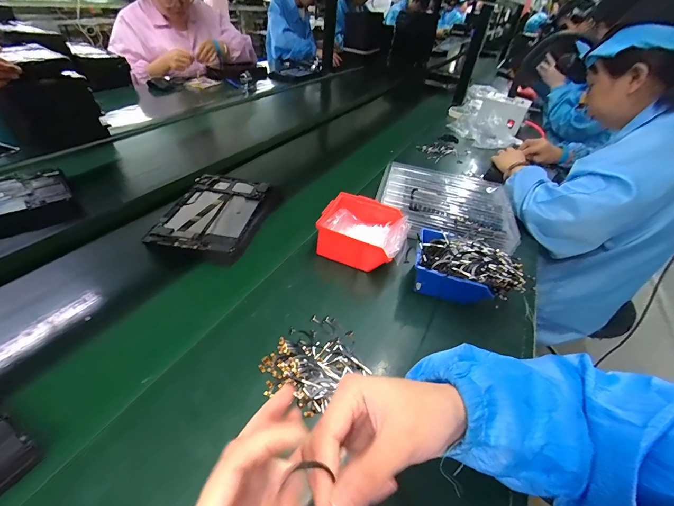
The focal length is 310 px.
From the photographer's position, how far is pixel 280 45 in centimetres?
146.8

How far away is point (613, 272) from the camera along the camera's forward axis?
2.208 ft

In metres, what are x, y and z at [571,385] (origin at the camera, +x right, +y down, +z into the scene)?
(0.210, 0.118, 0.282)

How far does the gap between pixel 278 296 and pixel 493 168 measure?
2.092ft

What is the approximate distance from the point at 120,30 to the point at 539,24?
1.655 meters

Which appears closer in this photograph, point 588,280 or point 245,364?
point 245,364

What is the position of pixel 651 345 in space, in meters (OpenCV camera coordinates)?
(1.157, 0.342, 1.159)

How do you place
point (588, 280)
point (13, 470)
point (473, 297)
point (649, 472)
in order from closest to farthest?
point (649, 472) < point (13, 470) < point (473, 297) < point (588, 280)

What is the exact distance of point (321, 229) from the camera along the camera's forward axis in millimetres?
510

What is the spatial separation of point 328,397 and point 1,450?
0.295m

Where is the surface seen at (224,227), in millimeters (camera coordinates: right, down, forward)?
(-195, -45, 547)

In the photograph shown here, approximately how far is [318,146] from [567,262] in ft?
4.183

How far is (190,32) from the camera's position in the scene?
3.911ft

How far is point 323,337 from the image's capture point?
0.425 meters

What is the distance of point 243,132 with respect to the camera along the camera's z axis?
152.6cm

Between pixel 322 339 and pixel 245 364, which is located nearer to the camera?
pixel 245 364

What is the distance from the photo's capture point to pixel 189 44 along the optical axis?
47.82 inches

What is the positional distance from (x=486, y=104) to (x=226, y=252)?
0.916 m

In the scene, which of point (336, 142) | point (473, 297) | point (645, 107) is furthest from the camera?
point (336, 142)

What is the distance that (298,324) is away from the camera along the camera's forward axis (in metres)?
0.441

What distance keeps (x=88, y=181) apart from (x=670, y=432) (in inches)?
42.31

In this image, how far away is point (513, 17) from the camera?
2180 mm
